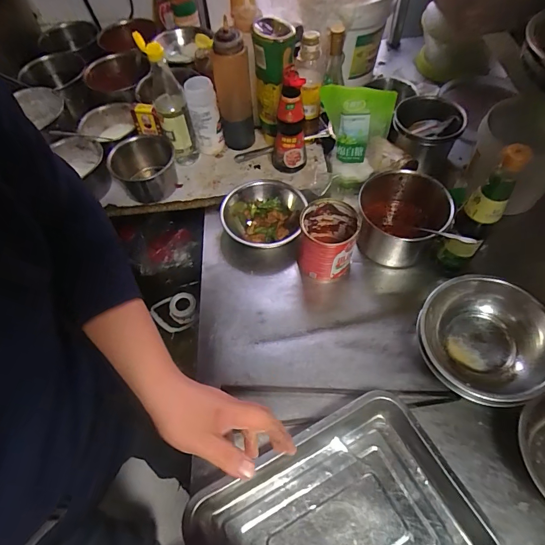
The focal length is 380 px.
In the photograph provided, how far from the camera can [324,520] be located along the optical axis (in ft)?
1.668

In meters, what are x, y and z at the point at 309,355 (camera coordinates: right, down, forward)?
(0.061, 0.138, 0.633)

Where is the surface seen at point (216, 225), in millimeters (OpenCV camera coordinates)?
(-119, -99, 807)

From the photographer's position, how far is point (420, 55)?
1095mm

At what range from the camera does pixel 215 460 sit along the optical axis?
37.3cm

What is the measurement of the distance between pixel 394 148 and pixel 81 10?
0.893m

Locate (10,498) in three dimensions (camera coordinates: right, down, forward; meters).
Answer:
(-0.218, 0.189, 0.307)

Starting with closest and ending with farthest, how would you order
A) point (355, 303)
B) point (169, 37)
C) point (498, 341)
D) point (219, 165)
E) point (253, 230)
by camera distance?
1. point (498, 341)
2. point (355, 303)
3. point (253, 230)
4. point (219, 165)
5. point (169, 37)

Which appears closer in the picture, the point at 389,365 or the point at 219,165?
the point at 389,365

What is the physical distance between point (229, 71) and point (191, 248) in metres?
0.542

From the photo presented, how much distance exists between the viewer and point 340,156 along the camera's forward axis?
0.792 meters

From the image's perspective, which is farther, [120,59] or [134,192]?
[120,59]

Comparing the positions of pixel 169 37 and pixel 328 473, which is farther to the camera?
pixel 169 37

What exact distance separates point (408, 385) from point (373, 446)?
11.3cm

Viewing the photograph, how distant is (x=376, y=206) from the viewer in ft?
2.567

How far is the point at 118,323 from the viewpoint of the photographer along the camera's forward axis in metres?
0.394

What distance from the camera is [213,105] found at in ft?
2.520

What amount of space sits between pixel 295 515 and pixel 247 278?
15.17 inches

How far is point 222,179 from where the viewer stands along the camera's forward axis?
82.2 centimetres

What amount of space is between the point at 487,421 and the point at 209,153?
29.15 inches

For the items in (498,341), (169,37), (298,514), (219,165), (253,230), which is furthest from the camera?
(169,37)

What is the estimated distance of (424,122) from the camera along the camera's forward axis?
2.727 feet

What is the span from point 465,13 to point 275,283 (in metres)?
0.520
